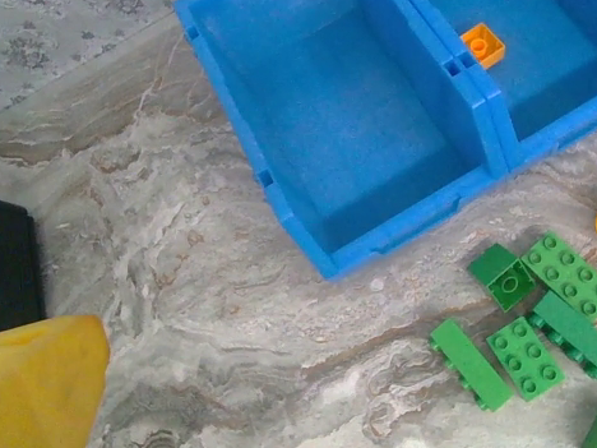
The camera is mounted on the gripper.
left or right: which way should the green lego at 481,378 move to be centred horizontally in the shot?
Left
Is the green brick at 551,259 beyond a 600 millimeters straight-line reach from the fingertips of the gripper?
No
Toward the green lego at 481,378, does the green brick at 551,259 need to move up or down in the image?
Down
